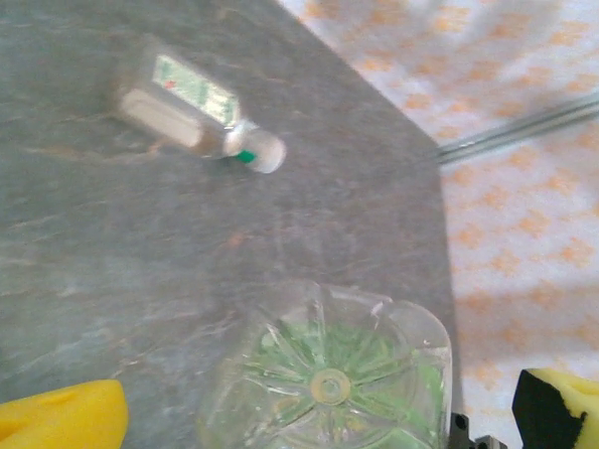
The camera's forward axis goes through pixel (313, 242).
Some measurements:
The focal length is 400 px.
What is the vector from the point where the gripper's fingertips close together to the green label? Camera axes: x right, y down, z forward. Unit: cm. -9.3, -15.7, 22.9
